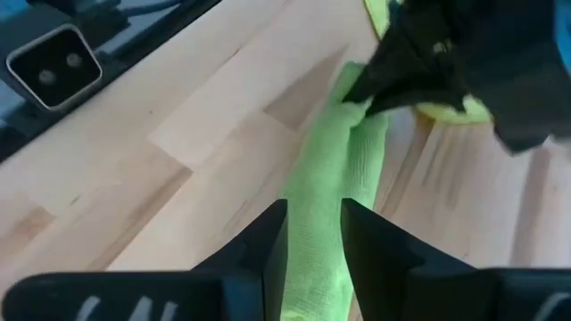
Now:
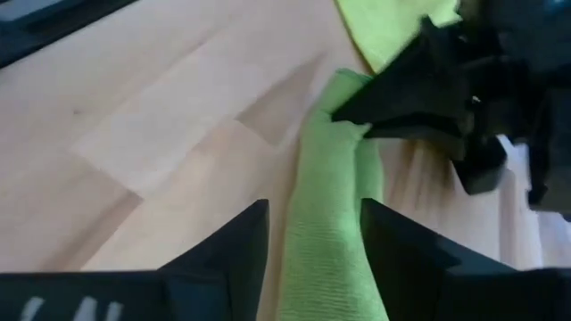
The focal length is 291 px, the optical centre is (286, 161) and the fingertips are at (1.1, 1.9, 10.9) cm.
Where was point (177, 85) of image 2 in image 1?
[218, 86]
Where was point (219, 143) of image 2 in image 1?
[247, 131]
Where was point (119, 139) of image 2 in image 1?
[178, 130]
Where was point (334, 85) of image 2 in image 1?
[341, 76]
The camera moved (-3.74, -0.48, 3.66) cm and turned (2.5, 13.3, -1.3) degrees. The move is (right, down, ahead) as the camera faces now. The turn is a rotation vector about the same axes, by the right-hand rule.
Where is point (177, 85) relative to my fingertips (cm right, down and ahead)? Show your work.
In image 1: (218, 86)
Lens distortion: small
Corrected for the turn = (218, 86) rotated by (-2.5, -13.3, 1.3) degrees = (144, 91)
Disparity in x = 144 − 177 = -33 px
Pixels from centre = 144 − 286 = -142 px
Depth = (focal length × move right − pixels from centre × move ahead) / disparity = (291 × (-3.74) − (-142) × 3.66) / (-33) = (-1088.34 − (-519.72)) / (-33) = -568.62 / (-33) = 17.2 cm
Right of the camera = (x − centre x) × depth / focal length = (177 − 286) × 17.2 / 291 = -6.4 cm
Down from the camera = (y − centre y) × depth / focal length = (85 − 161) × 17.2 / 291 = -4.5 cm
Offset = (right, down, depth) − fingertips = (-6.4, -4.5, 17.2) − (1.1, 1.9, 10.9) = (-7.5, -6.4, 6.3) cm
If I closed now, would that point be between the fingertips? no
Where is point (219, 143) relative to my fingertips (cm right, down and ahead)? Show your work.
In image 1: (247, 131)
Lens distortion: small
Corrected for the turn = (247, 131) rotated by (-2.5, -13.3, 1.3) degrees = (176, 141)
Disparity in x = 176 − 219 = -43 px
Pixels from centre = 176 − 286 = -110 px
Depth = (focal length × move right − pixels from centre × move ahead) / disparity = (291 × (-3.74) − (-110) × 3.66) / (-43) = (-1088.34 − (-402.6)) / (-43) = -685.74 / (-43) = 15.9 cm
Right of the camera = (x − centre x) × depth / focal length = (219 − 286) × 15.9 / 291 = -3.7 cm
Down from the camera = (y − centre y) × depth / focal length = (143 − 161) × 15.9 / 291 = -1.0 cm
Offset = (right, down, depth) − fingertips = (-3.7, -1.0, 15.9) − (1.1, 1.9, 10.9) = (-4.8, -2.9, 5.0) cm
If I closed now, would that point be between the fingertips? no
